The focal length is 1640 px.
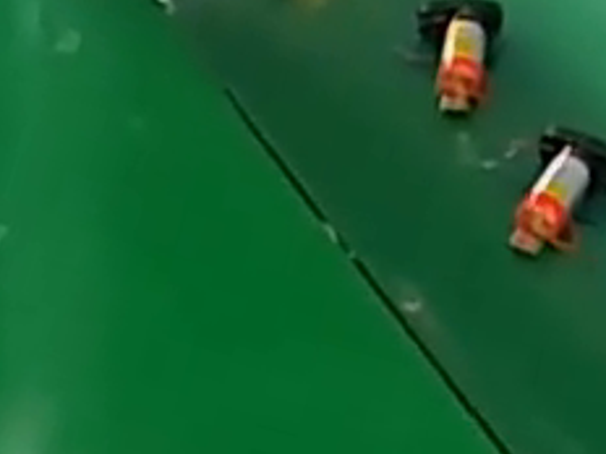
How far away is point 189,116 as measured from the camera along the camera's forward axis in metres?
0.614

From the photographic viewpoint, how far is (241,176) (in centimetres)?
59.3

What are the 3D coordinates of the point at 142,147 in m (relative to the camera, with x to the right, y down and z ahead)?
(-0.058, -0.029, 0.597)

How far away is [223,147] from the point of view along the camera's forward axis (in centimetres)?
60.4

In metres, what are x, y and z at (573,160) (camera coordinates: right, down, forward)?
(0.097, -0.024, 0.585)

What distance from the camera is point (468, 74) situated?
622mm

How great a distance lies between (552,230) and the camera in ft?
1.869

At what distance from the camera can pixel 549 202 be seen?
56.9 centimetres

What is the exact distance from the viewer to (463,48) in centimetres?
62.9

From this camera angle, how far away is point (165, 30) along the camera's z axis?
659 mm

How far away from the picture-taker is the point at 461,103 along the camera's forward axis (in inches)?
24.54
